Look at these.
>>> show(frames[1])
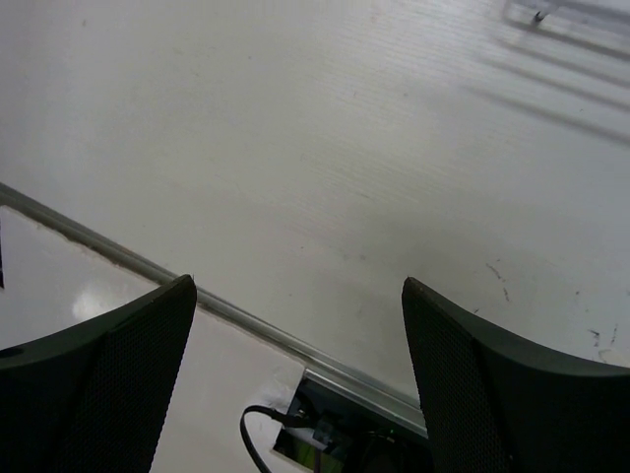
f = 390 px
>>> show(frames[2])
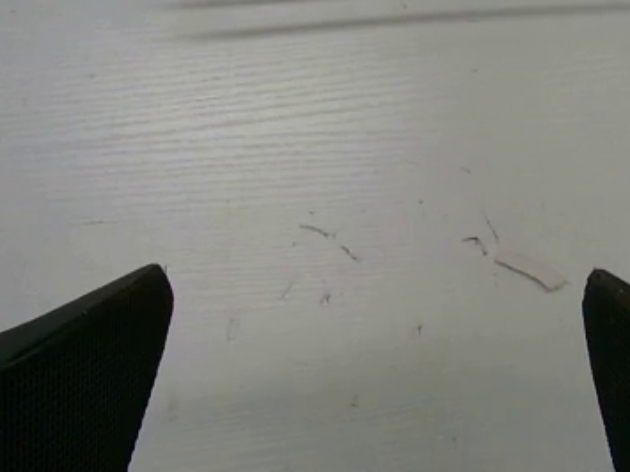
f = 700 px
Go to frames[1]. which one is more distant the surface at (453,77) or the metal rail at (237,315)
The metal rail at (237,315)
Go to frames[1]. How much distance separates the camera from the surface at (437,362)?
0.107 m
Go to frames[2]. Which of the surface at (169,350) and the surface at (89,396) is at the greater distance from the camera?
The surface at (169,350)
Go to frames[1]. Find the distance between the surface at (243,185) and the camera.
0.344 m
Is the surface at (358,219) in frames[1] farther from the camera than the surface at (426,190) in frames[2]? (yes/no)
No
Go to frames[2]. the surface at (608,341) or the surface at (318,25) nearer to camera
The surface at (608,341)
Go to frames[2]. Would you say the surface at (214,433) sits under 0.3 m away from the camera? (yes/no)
No
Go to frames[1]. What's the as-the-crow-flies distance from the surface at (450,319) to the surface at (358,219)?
0.221 m
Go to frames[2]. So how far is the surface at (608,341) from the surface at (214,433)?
0.273 m
